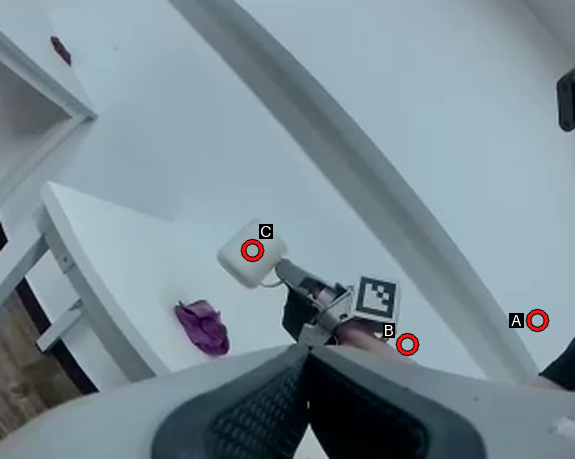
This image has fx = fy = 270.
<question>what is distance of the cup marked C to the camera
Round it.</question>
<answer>~42 cm</answer>
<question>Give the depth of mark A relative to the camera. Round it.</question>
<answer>~84 cm</answer>
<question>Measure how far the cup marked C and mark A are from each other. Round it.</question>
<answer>~118 cm</answer>
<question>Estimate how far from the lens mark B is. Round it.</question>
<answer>~95 cm</answer>
